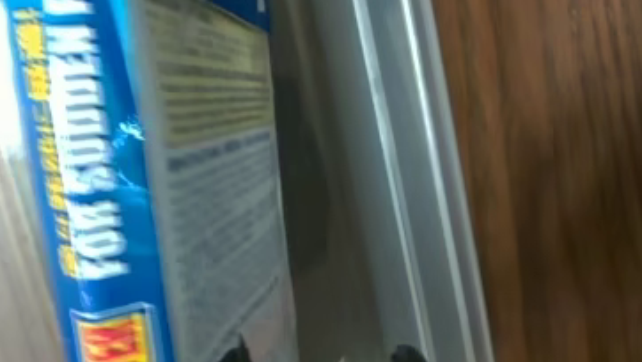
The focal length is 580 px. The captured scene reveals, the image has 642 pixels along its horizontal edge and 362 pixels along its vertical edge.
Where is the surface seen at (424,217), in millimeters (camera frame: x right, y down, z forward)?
(38, 13, 214)

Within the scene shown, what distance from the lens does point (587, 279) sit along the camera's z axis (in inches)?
8.80

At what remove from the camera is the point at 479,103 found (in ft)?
0.689

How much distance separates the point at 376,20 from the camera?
0.663 ft

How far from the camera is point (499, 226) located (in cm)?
21.7

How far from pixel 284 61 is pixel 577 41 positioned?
0.108 metres

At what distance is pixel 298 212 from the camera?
209mm

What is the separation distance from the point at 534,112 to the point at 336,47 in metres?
0.078

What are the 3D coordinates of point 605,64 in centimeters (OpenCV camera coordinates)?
(10.6, -4.3, 21.3)

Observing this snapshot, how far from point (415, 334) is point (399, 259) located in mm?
30

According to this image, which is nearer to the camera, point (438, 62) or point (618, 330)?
point (438, 62)

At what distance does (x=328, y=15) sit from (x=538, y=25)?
0.076 metres

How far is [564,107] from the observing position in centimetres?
21.3

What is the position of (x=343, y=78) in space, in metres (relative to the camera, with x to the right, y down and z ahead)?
(0.008, -0.036, 0.204)

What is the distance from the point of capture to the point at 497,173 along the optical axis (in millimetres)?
214

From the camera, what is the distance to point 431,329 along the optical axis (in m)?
0.220

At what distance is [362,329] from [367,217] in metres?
0.043

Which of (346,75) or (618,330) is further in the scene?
(618,330)

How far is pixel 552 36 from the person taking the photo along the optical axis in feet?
0.686

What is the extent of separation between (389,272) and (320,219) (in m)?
0.033
